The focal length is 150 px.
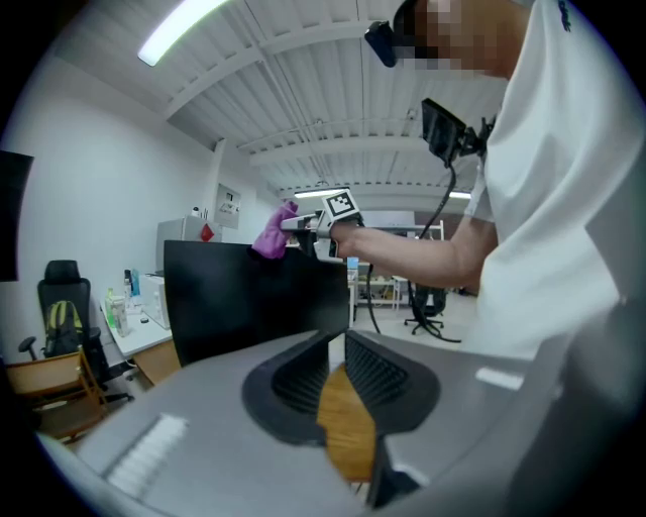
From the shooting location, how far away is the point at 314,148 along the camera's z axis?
6.167ft

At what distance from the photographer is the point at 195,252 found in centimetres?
22.8

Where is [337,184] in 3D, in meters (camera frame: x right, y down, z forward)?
(0.214, -1.653, 3.264)

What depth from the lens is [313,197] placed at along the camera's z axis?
3.719m

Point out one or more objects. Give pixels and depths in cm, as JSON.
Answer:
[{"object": "cloth", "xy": [270, 233], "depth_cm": 34.5}, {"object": "monitor", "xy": [242, 294], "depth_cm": 29.8}]

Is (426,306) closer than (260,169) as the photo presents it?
Yes

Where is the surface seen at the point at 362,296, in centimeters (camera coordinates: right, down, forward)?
(77.4, 88.0, 330.1)

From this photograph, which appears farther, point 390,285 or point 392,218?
point 392,218

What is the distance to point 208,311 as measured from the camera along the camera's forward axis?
0.239m

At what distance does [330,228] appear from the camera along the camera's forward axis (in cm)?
30.9

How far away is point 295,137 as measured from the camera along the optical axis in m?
1.810

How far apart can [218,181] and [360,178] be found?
2579 mm

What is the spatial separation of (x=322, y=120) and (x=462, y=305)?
418.0 cm

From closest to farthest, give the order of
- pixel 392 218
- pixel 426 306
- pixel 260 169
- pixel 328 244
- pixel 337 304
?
pixel 328 244 → pixel 337 304 → pixel 426 306 → pixel 260 169 → pixel 392 218

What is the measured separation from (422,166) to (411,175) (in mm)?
364

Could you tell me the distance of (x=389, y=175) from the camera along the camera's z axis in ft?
9.026

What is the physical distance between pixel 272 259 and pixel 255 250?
0.047 m

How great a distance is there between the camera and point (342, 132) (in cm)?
171.0
